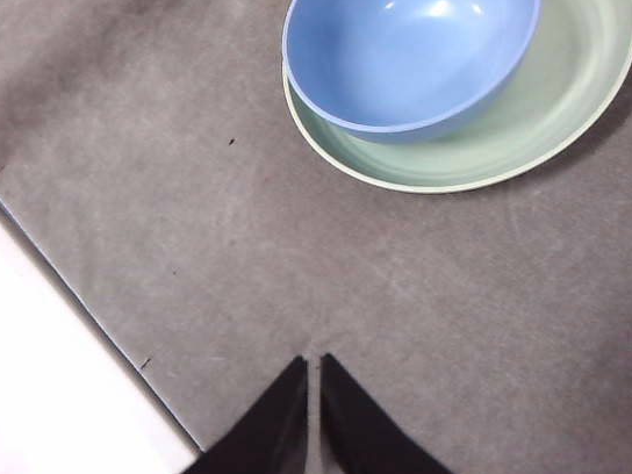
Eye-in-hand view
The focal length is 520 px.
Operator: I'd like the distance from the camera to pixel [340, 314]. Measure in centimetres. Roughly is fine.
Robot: 30 centimetres
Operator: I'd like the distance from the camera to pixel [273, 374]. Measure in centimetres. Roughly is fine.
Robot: 30 centimetres
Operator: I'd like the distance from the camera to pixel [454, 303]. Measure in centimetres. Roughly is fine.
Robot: 28 centimetres
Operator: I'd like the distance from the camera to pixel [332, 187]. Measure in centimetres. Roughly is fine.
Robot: 33 centimetres
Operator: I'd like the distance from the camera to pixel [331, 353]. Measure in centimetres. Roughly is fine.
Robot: 30 centimetres
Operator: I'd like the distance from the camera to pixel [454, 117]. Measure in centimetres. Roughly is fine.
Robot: 26 centimetres
